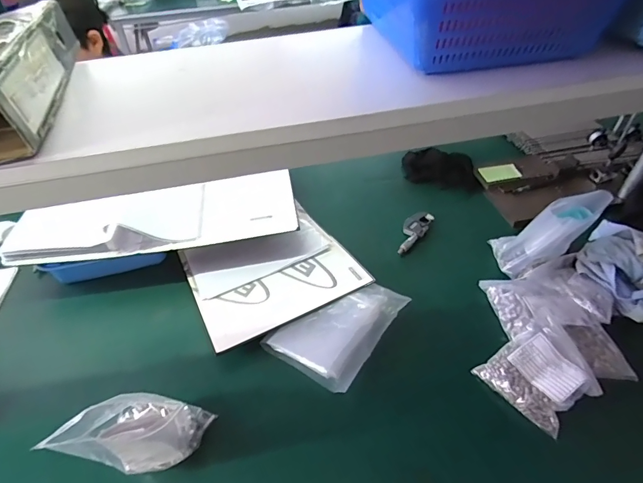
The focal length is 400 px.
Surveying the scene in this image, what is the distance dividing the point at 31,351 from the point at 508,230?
1.085 metres

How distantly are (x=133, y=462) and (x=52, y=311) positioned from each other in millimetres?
481

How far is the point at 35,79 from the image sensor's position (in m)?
0.405

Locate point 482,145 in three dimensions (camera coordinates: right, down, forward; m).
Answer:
(0.539, -0.321, 1.354)

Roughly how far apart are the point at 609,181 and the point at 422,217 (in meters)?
0.521

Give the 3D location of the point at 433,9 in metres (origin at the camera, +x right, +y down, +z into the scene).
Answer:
(0.107, -0.221, 0.381)

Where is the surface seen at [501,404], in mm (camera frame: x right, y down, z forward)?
(295, 268, 662)

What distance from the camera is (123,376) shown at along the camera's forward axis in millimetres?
744

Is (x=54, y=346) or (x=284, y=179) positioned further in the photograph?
(x=284, y=179)

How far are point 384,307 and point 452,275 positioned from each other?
187mm

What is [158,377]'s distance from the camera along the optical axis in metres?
0.731

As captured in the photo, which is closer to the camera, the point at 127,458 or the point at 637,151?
the point at 127,458

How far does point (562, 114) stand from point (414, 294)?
68.0cm

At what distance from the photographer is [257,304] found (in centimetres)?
80.2

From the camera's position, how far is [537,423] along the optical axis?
24.88 inches

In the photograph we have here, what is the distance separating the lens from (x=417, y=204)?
106.8cm

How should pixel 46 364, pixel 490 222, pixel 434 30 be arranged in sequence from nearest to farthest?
1. pixel 434 30
2. pixel 46 364
3. pixel 490 222

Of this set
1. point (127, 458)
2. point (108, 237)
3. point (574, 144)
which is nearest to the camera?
point (127, 458)

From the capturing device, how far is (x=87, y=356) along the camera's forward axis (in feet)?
2.550

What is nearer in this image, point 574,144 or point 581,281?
point 581,281

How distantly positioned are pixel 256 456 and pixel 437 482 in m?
0.281

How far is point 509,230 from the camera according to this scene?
38.02 inches

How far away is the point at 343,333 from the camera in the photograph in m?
0.733
